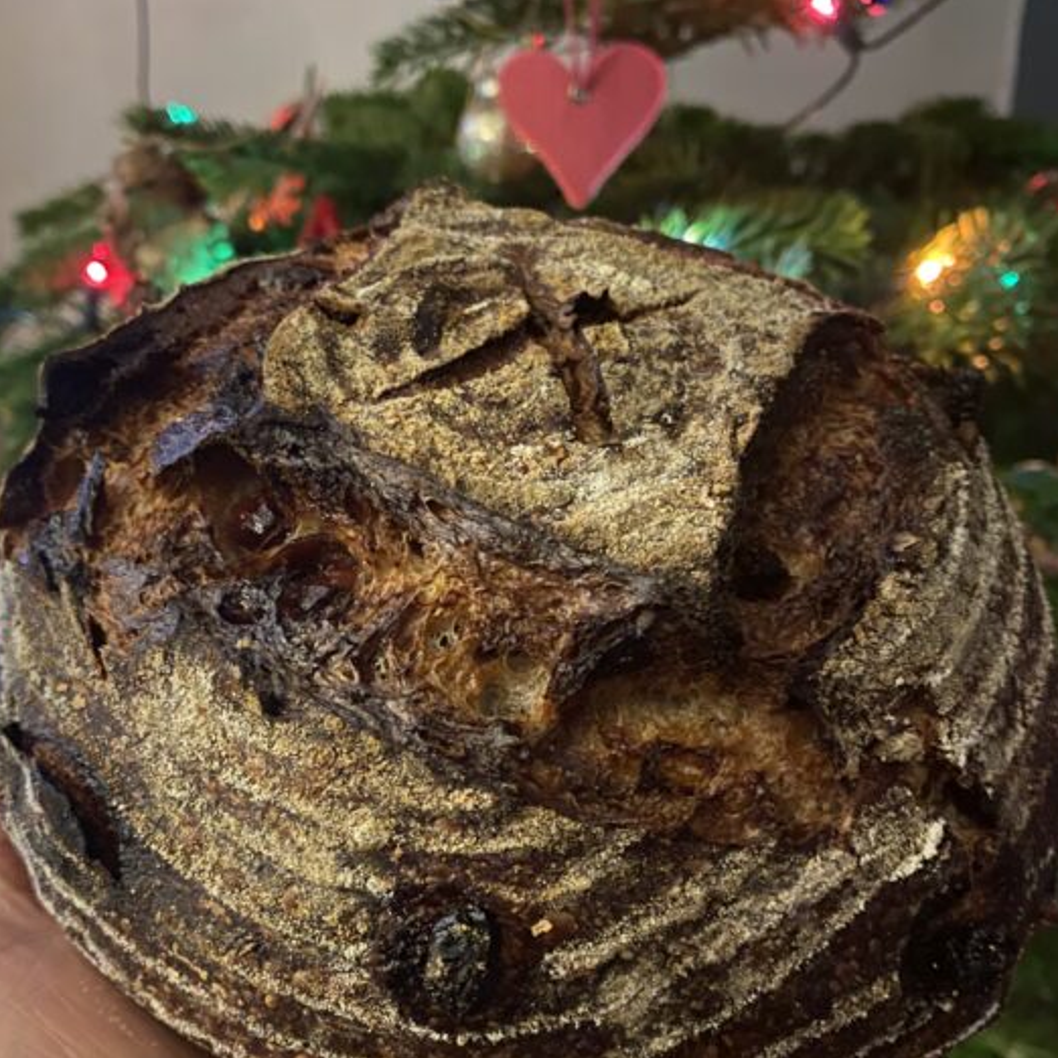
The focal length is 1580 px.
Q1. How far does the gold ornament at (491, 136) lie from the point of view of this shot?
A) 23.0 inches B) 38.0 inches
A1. A

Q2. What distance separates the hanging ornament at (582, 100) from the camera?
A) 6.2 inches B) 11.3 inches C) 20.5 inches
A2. C

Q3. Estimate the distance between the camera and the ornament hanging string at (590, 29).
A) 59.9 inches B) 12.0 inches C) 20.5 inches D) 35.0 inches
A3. C

